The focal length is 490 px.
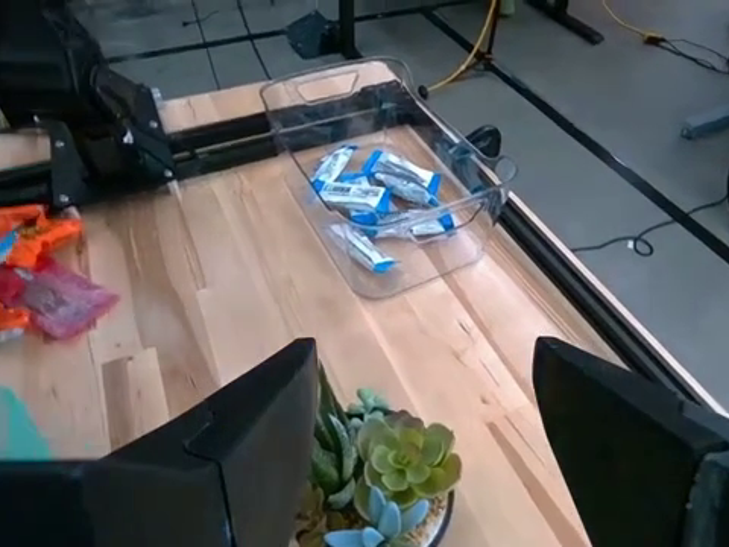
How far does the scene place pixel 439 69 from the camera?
258.7 cm

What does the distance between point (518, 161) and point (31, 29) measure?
6.255ft

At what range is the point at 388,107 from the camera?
65.6cm

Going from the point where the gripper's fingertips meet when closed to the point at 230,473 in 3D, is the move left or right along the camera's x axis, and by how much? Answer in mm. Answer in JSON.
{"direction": "left", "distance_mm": 32}

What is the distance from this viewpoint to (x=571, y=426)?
86 mm

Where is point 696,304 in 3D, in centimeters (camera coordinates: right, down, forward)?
(108.3, 10.2, 155.0)

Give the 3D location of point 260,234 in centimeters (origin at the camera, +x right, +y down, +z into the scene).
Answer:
(-10.9, -4.1, 52.5)

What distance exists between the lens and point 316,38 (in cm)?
269.5

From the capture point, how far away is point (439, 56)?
8.782ft

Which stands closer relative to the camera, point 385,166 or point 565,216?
point 385,166

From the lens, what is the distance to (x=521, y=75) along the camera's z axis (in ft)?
8.41

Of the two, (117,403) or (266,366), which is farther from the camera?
(117,403)

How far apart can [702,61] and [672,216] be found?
4.863 feet

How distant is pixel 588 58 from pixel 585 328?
279.5 cm

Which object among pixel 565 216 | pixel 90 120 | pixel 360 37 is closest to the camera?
pixel 90 120

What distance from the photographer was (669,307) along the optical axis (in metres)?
1.54

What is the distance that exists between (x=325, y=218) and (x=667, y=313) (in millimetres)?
1428

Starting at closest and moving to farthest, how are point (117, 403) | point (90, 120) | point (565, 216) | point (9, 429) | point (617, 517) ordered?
point (617, 517) → point (9, 429) → point (117, 403) → point (90, 120) → point (565, 216)

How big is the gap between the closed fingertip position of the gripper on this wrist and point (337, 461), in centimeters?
19.2

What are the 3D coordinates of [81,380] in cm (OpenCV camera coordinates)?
(-23.2, 8.8, 41.2)

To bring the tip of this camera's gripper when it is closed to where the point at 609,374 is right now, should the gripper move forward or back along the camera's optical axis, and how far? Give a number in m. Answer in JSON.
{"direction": "back", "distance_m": 0.025}

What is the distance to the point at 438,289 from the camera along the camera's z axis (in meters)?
0.47

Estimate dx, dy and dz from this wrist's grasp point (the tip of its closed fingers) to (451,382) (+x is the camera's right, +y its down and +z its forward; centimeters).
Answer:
(5.8, 7.2, 30.1)

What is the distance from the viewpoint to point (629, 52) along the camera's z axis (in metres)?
2.74

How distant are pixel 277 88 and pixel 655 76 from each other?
2.66m

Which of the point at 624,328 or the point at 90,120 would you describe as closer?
the point at 624,328

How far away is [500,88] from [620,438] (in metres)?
2.66
